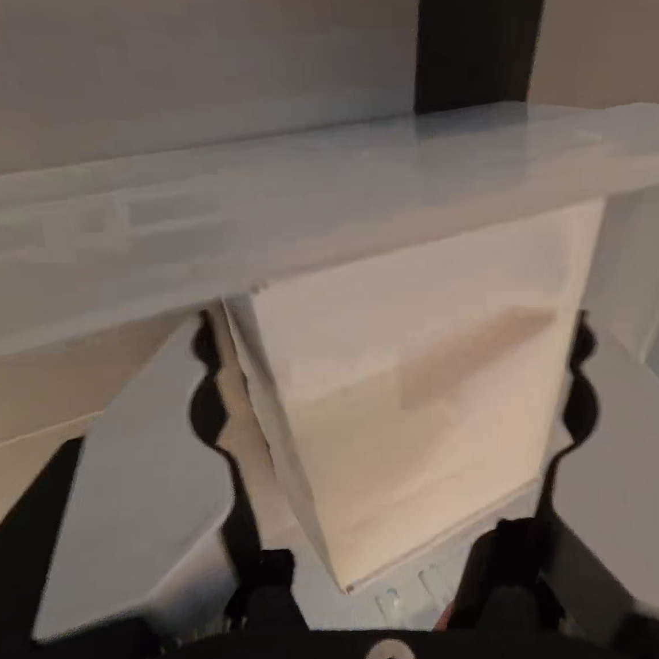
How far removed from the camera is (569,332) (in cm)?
15.2

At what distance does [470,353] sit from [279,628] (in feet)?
0.326

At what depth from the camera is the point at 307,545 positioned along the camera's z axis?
247 mm

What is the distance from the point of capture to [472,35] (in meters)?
0.147

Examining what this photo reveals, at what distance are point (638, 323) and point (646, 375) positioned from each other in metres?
0.211

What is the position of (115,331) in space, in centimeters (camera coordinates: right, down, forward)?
(-6.3, 0.1, 15.3)

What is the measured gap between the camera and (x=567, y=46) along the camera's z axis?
16.0 centimetres

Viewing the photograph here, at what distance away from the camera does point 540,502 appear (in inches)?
2.78

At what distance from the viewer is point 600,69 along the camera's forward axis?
0.169 m

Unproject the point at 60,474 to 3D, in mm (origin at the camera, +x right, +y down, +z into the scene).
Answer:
(-43, 25, 83)

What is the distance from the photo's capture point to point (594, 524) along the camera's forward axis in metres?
0.062

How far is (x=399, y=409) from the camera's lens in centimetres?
13.7

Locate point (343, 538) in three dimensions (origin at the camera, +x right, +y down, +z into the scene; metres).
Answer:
(0.007, 0.076, 0.162)

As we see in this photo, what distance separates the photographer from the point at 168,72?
4.97 inches
